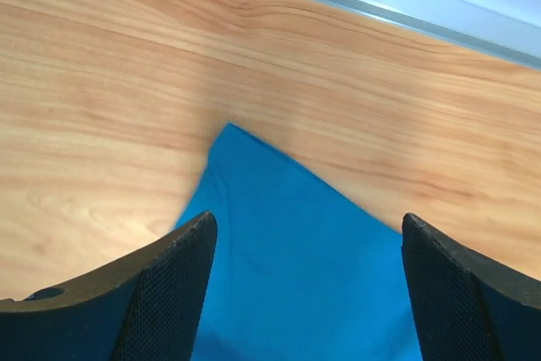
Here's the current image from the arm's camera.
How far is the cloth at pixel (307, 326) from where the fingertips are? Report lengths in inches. My estimate: 4.8 in.
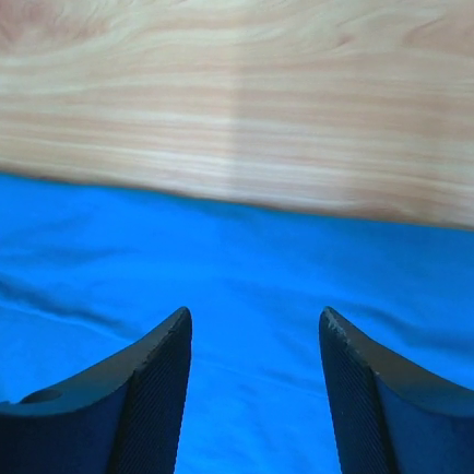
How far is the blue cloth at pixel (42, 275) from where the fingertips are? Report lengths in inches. My estimate: 8.5 in.
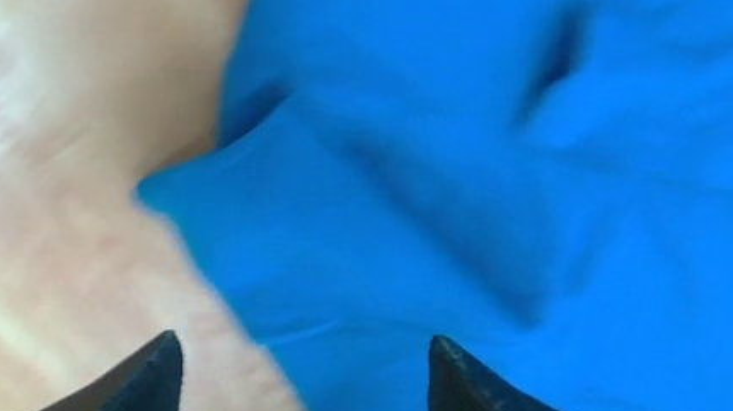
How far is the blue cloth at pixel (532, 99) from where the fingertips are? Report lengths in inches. My estimate: 6.1 in.
